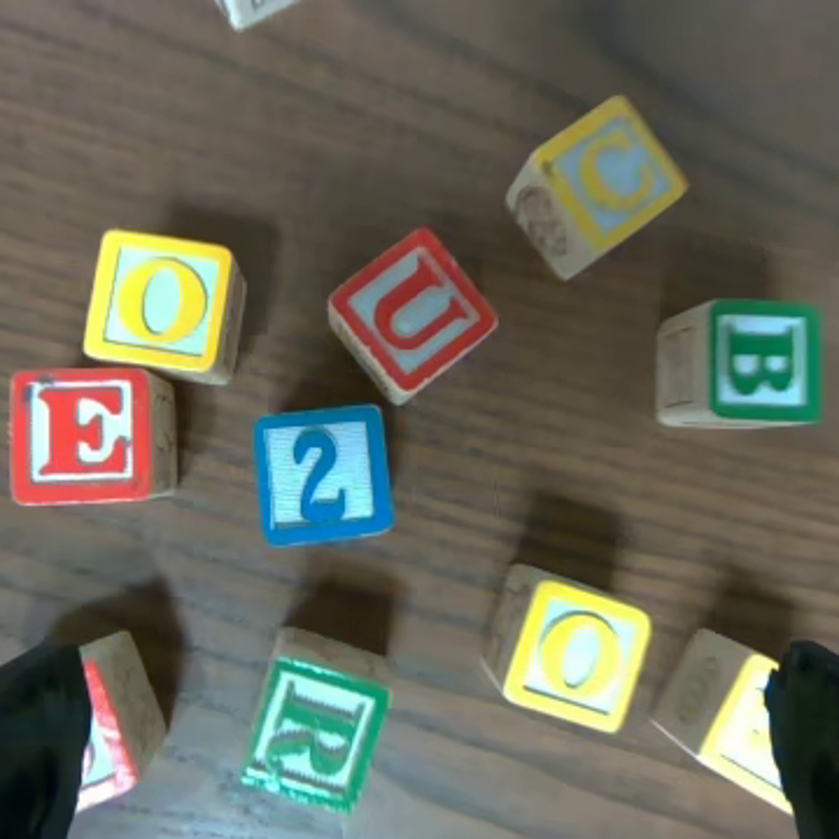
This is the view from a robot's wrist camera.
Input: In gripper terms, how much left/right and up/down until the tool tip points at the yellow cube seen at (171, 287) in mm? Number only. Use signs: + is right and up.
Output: [-56, 24]
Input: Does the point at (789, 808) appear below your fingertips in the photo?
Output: Yes
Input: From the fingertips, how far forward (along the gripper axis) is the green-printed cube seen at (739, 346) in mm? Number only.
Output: 104
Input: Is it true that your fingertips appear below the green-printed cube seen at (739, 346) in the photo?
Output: Yes
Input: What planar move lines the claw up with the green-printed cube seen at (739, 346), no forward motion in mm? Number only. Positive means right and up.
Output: [78, 7]
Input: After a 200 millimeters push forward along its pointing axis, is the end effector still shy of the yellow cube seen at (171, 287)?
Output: No
